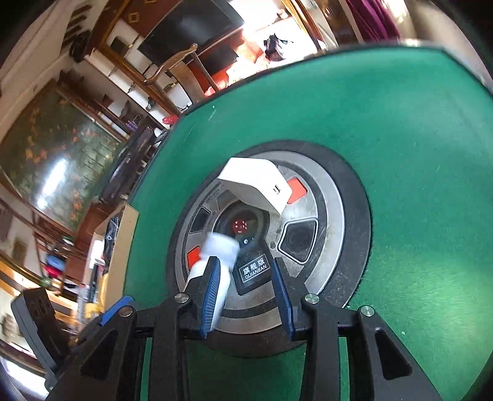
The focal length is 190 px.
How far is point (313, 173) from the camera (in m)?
0.163
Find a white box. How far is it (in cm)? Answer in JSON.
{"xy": [255, 183], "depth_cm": 13.3}
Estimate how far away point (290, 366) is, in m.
0.096
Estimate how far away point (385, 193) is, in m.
0.115
